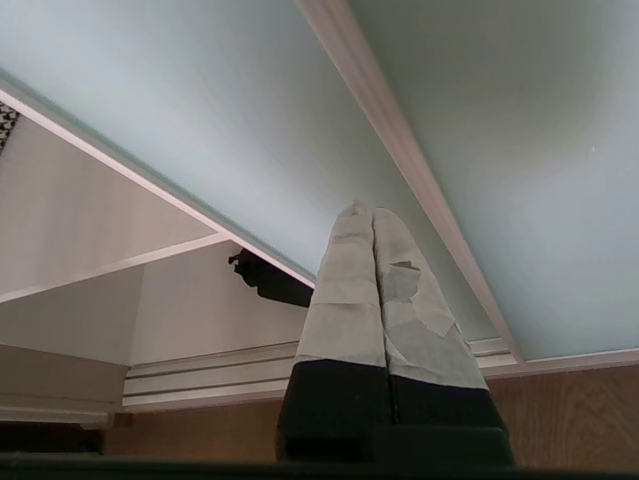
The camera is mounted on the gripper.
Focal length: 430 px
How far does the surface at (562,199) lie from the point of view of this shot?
about 23.6 cm
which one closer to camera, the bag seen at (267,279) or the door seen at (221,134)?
the door
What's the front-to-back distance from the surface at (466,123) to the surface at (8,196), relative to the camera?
about 52.3 cm
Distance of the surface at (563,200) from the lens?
about 23.8 cm
